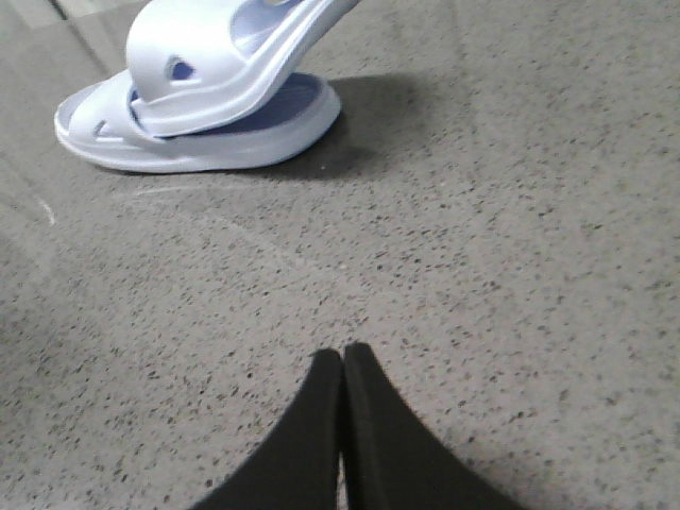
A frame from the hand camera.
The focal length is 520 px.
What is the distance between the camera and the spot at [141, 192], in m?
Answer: 0.366 m from the camera.
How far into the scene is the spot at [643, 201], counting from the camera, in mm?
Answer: 209 mm.
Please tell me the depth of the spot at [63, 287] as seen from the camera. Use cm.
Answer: Its depth is about 31.9 cm.
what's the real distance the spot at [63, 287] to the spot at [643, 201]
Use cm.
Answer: Just about 31.3 cm.
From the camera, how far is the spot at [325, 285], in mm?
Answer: 241 mm, roughly.
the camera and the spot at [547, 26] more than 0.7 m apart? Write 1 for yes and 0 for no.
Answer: 0
